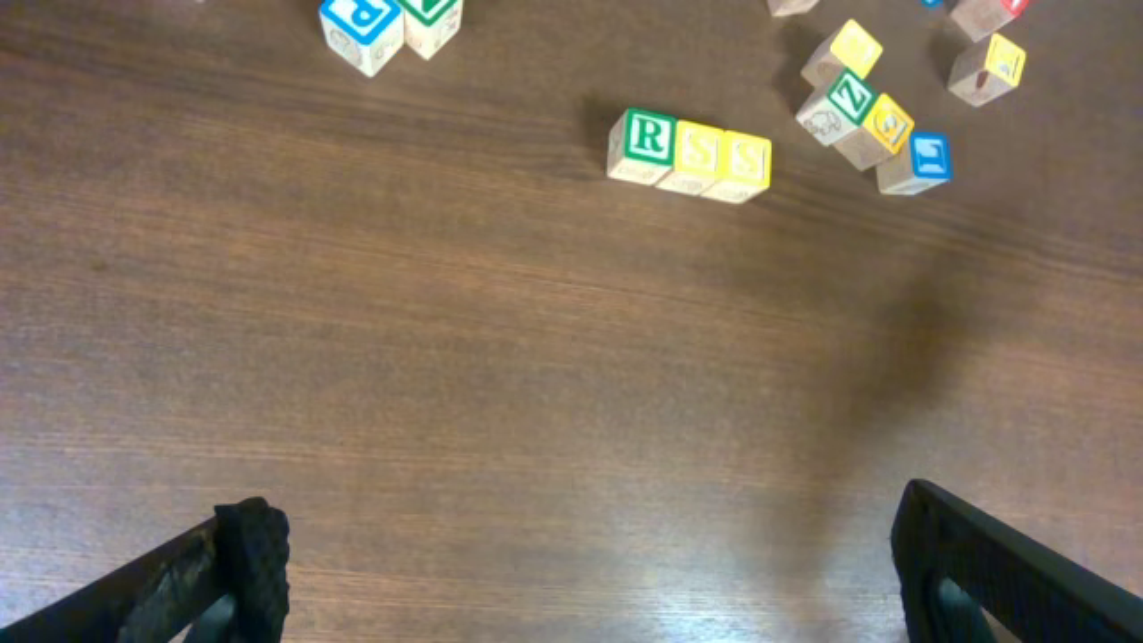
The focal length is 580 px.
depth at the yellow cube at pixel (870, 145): 37.4 centimeters
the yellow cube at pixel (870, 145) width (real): 2.9 centimeters
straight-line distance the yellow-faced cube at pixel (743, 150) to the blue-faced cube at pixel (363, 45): 21.4 centimeters
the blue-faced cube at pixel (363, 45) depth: 29.0 centimeters
